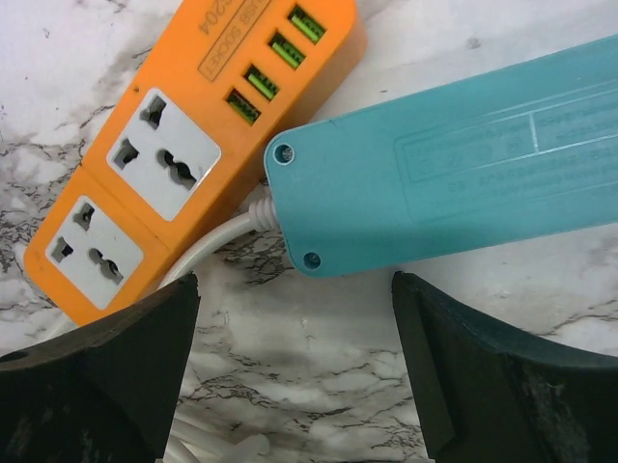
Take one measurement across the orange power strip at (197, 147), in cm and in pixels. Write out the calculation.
Real size ≈ 5.4 cm
Endpoints: (128, 89), (249, 190)
Apparent size = √((249 - 128)² + (190 - 89)²) = 158 px
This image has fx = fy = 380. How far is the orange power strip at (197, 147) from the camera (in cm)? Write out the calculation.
Depth = focal length · real size / apparent size = 380 · 5.4 / 158 = 13.0 cm
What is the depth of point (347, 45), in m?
0.117
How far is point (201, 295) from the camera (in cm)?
17.3
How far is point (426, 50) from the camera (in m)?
0.135
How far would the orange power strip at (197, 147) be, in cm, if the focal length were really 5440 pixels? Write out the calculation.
Depth = focal length · real size / apparent size = 5440 · 5.4 / 158 = 185.9 cm
